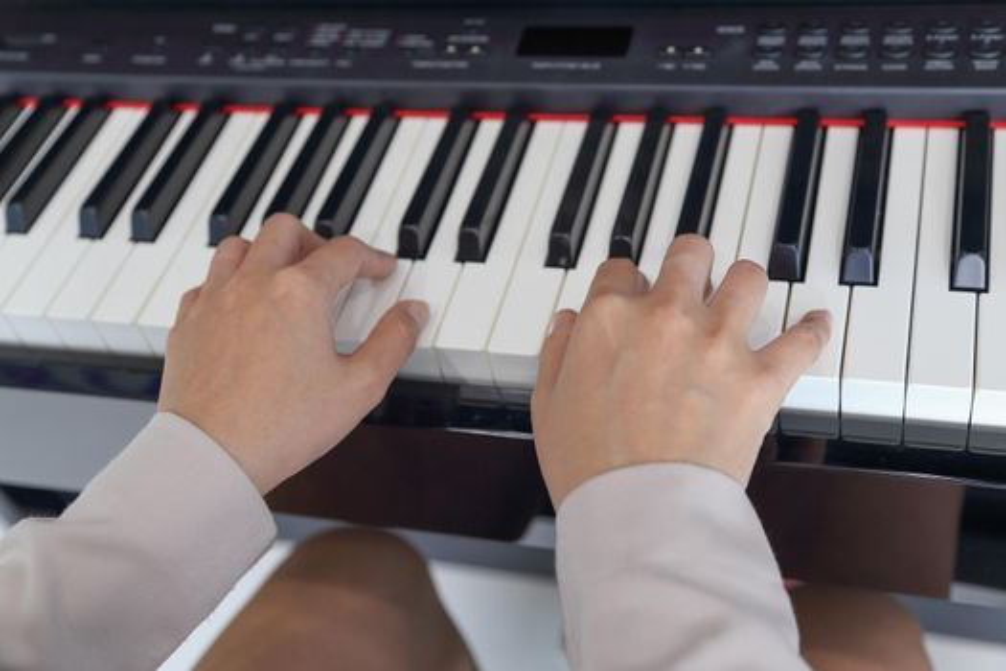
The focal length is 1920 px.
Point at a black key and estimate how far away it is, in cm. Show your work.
Position in the image: (974, 206)
Edges: (968, 290), (978, 112)
Size in pixels = √((978 - 968)² + (290 - 112)²) = 178 px
Actual size ≈ 7.1 cm
Distance from the camera = focal length × actual size / size in pixels = 1920 × 7.1 / 178 = 76.6 cm
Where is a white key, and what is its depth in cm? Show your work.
Position in the image: (937, 313)
Edges: (937, 443), (941, 129)
Size in pixels = √((941 - 937)² + (443 - 129)²) = 314 px
Actual size ≈ 12.0 cm
Distance from the camera = focal length × actual size / size in pixels = 1920 × 12.0 / 314 = 73.4 cm
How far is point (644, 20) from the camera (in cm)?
85.9
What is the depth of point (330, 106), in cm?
89.3
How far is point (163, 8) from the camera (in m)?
0.927
